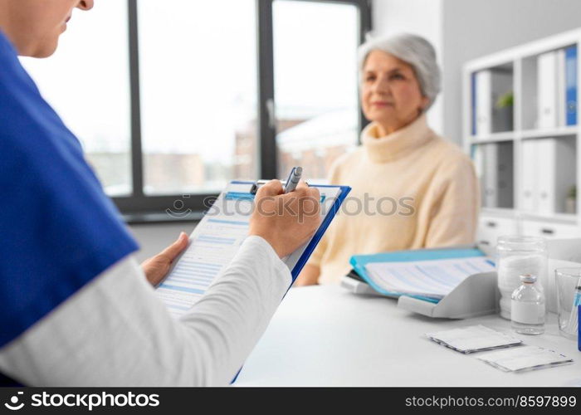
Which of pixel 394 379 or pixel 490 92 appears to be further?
pixel 490 92

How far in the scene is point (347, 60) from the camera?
3330 millimetres

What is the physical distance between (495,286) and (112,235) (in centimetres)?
82

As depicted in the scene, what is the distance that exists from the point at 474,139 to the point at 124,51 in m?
1.90

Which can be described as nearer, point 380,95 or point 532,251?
point 532,251

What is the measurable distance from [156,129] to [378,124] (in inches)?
56.1

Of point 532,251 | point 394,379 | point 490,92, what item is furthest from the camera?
point 490,92

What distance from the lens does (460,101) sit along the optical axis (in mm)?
2967

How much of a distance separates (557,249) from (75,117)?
2.44m

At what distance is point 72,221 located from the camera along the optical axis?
45 cm

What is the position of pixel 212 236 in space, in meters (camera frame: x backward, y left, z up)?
(-0.92, 0.13, -0.05)

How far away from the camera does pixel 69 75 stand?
2.78 metres

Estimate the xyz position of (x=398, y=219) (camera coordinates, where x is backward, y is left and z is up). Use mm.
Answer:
(-1814, -360, -40)

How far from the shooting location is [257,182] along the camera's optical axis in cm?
96

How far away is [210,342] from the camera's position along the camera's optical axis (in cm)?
56

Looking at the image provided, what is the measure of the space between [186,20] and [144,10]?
22 cm

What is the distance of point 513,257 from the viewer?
1002mm

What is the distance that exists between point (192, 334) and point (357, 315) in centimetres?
57

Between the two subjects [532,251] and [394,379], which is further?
[532,251]

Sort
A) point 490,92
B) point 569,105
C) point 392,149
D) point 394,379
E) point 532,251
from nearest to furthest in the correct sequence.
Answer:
point 394,379
point 532,251
point 392,149
point 569,105
point 490,92

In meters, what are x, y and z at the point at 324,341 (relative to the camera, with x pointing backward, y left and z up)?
(-0.91, -0.06, -0.22)

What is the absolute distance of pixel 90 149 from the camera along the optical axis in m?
2.87

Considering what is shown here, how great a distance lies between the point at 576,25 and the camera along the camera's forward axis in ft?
9.70
